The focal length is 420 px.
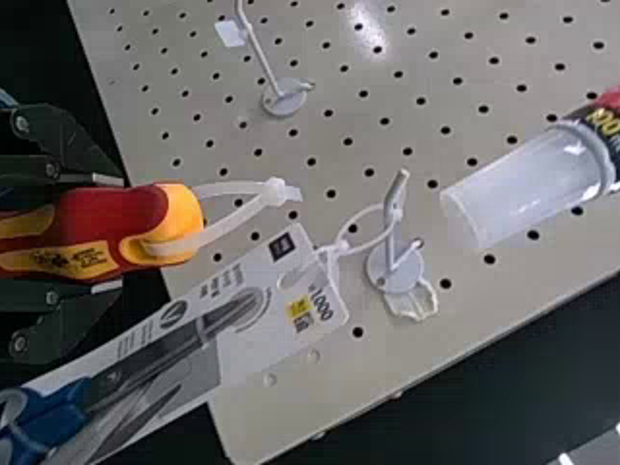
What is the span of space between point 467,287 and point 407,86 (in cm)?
14.8

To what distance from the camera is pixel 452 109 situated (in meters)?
0.286

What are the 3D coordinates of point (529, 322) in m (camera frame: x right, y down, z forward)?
(0.122, 0.050, 0.238)

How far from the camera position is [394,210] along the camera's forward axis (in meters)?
0.183

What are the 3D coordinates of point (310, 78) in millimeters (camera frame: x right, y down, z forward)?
(0, -117, 319)

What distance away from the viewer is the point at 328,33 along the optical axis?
0.332 metres

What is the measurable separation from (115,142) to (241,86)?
12.0 cm

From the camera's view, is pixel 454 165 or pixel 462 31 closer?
pixel 454 165

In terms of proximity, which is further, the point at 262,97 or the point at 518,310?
the point at 262,97

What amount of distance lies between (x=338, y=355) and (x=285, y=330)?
0.088 metres

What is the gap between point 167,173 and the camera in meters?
0.314

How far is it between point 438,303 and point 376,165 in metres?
0.098

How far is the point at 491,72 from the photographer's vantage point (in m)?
0.291

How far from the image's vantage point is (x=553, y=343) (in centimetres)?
23.3

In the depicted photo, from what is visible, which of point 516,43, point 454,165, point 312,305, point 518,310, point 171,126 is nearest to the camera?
point 312,305

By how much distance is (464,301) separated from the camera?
0.241 metres

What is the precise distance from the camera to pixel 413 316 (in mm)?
241

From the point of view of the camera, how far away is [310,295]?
16.9 cm

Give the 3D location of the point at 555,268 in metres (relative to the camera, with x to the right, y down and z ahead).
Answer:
(0.136, 0.020, 0.239)

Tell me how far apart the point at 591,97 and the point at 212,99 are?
265 mm

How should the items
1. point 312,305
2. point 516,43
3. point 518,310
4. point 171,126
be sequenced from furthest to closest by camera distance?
point 171,126, point 516,43, point 518,310, point 312,305

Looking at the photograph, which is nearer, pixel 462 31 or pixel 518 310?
pixel 518 310

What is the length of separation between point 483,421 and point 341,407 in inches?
2.94
